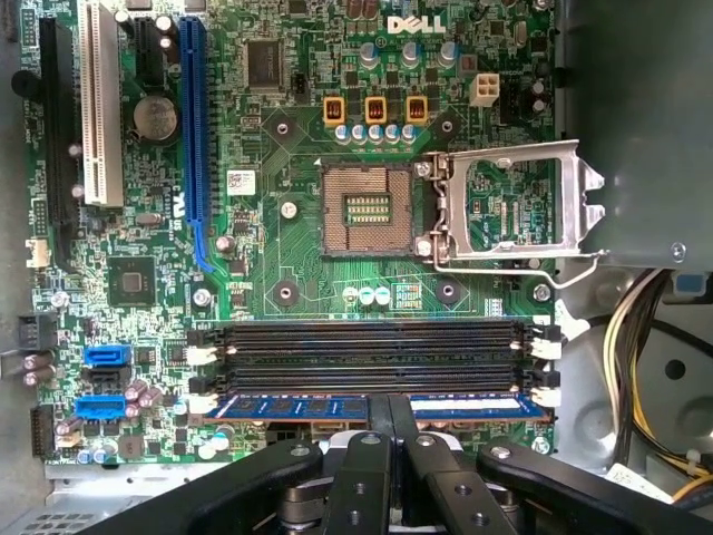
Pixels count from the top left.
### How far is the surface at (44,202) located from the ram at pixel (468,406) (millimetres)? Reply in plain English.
The surface at (44,202) and the ram at pixel (468,406) sit about 213 mm from each other.

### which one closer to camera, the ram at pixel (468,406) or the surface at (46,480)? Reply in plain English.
Weighing the ram at pixel (468,406) against the surface at (46,480) for camera distance, the nearer is the ram at pixel (468,406).

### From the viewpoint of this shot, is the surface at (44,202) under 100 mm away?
no

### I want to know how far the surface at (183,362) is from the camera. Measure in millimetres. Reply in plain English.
The camera is separated from the surface at (183,362) by 206 mm.

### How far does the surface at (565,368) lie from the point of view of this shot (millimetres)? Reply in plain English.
Seen from the camera, the surface at (565,368) lies at a depth of 215 mm.

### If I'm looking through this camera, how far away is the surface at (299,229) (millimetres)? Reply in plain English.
The camera sees the surface at (299,229) at a depth of 203 mm.

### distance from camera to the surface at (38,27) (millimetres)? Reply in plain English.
The estimated depth of the surface at (38,27) from the camera is 200 mm.

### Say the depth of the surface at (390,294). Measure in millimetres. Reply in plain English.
From the lens, the surface at (390,294) is about 204 mm away.

